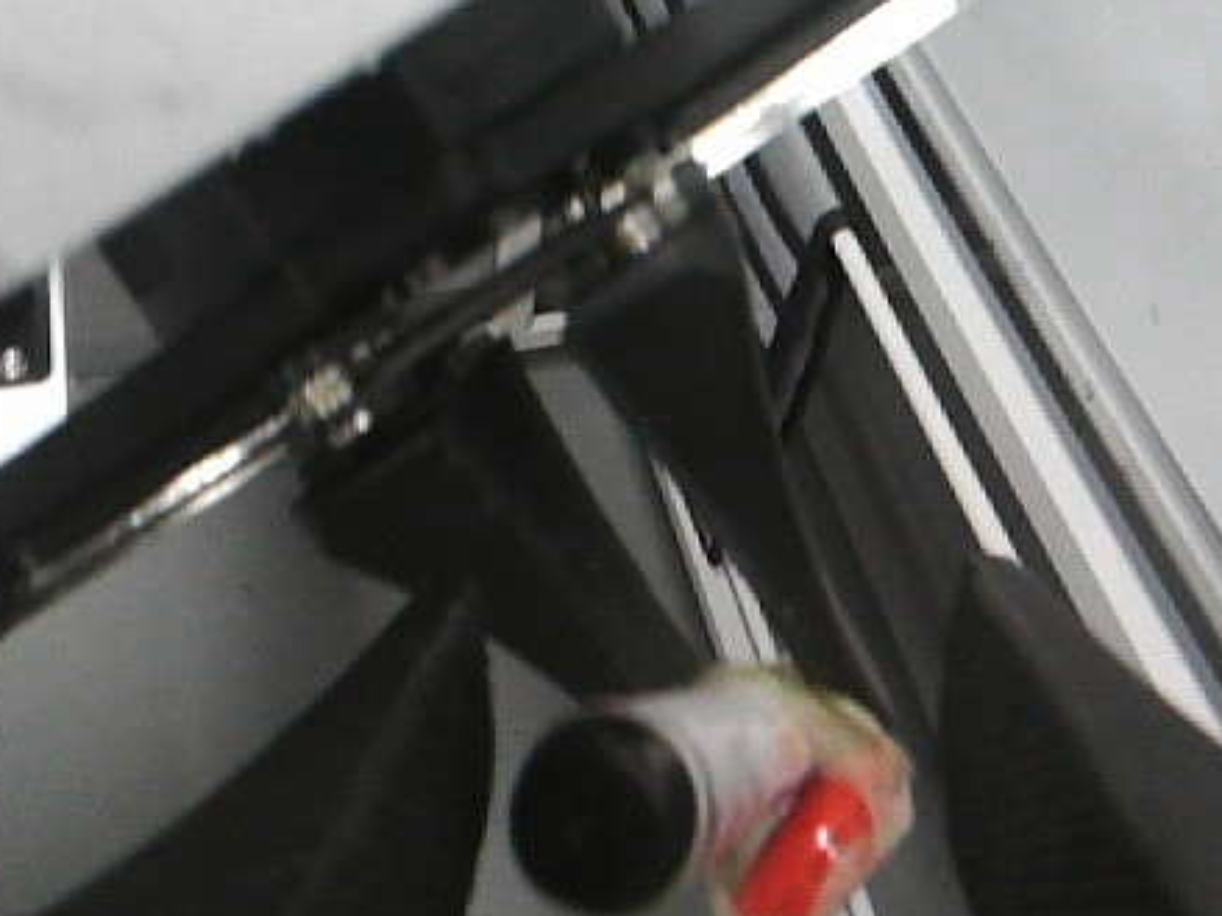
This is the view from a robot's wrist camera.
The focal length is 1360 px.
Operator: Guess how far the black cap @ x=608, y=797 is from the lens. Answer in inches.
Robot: 4.2 in
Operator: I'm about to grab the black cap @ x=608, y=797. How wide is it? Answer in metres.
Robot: 0.015 m
